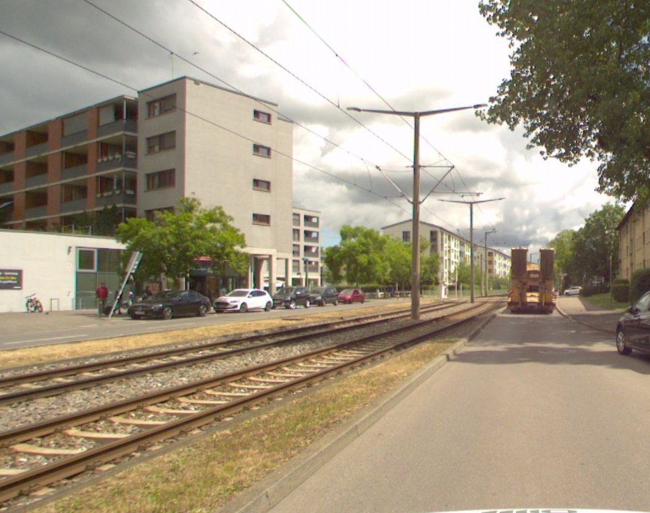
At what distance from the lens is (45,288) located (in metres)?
46.5

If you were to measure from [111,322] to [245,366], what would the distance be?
21606 mm

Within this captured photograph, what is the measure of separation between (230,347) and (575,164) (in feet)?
41.5

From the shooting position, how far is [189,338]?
786 inches

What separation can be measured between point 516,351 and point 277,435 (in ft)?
26.8

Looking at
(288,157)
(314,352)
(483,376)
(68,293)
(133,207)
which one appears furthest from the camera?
(288,157)

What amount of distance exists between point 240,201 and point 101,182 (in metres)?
12.0

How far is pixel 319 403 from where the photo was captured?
7.95 m

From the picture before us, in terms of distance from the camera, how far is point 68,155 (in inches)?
2451

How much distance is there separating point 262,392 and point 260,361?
13.6 feet

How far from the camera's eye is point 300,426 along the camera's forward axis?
661 cm

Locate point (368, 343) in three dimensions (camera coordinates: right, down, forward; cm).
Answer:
(134, 246, 1769)

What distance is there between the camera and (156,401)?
973 cm

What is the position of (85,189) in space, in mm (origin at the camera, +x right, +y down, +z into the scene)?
(-19333, -5669, 62796)

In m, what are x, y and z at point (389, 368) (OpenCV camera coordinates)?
(1.15, 1.91, 10.61)

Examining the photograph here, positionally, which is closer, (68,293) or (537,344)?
(537,344)

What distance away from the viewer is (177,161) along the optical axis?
49973 millimetres

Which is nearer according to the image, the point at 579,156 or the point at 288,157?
the point at 579,156

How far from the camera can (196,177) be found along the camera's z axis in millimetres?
50158

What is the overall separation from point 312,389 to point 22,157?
209ft

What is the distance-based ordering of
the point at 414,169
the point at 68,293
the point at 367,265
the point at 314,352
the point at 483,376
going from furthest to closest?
the point at 367,265, the point at 68,293, the point at 414,169, the point at 314,352, the point at 483,376

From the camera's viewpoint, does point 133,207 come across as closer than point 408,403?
No

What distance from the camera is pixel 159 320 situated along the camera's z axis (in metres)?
33.6
